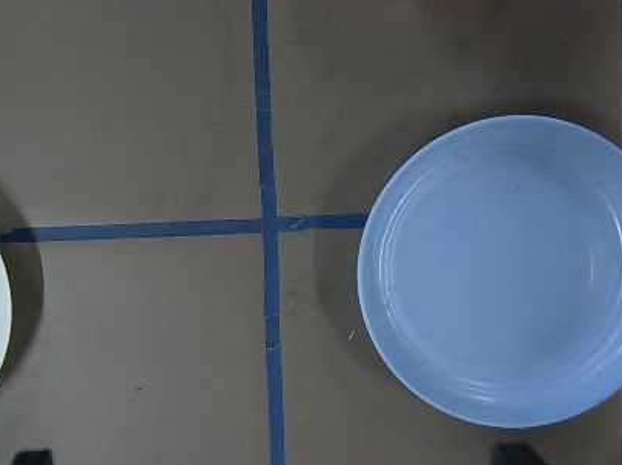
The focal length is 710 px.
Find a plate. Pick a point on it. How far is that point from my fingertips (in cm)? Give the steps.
Where the fingertips would meet: at (267, 462), depth ≈ 16.0 cm
Plate: at (516, 252), depth ≈ 47.3 cm
Ahead = object depth - fingertip depth = 47.3 - 16.0 = 31.3 cm
Right of the fingertips ≈ 18.8 cm
Down from the fingertips ≈ -2.7 cm
Total distance = √(ahead² + right² + down²) = √(31.3² + 18.8² + (-2.7)²) = 36.6 cm
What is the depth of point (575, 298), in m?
0.473
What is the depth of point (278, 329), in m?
0.488
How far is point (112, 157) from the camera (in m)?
0.484
